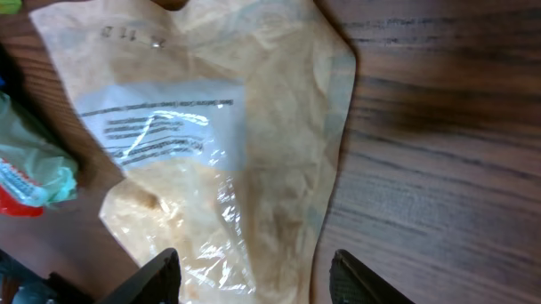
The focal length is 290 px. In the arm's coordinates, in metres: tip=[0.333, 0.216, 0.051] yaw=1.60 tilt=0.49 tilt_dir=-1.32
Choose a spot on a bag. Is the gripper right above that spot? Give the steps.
Bag: pixel (209, 84)
Spot straight below the gripper: (304, 186)
Offset right in the picture ~ -0.036 m
Offset up in the picture ~ 0.047 m
Picture right, in the arm's axes = (cos(yaw), sin(yaw)) = (cos(1.60), sin(1.60)) = (-0.029, 1.000)
Picture up, in the arm's axes = (-sin(yaw), cos(yaw)) = (-1.000, -0.029)
Move = offset right * picture right + offset up * picture up = -0.036 * (-0.029, 1.000) + 0.047 * (-1.000, -0.029) = (-0.046, -0.037) m
Target = tip + move = (0.333, 0.216) + (-0.046, -0.037) = (0.287, 0.179) m
Distance to move = sqrt((-0.046)**2 + (-0.037)**2) = 0.059 m
Lined up (within 0.02 m)? 0.059 >= 0.02, so no
